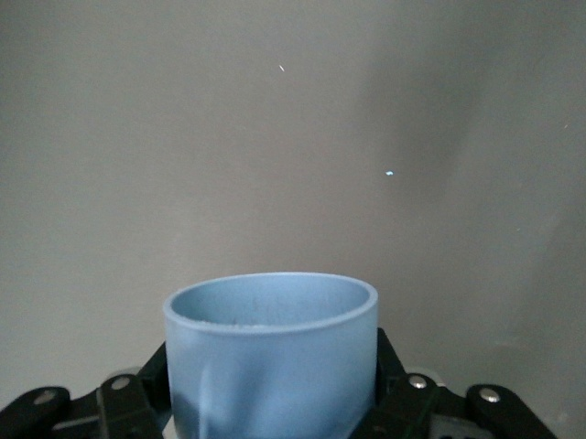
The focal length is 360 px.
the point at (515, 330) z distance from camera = 446 mm
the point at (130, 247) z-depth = 421 mm
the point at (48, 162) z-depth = 395 mm
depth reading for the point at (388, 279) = 430 mm
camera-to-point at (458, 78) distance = 365 mm
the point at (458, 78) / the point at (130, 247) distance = 412 mm
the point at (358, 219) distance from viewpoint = 409 mm
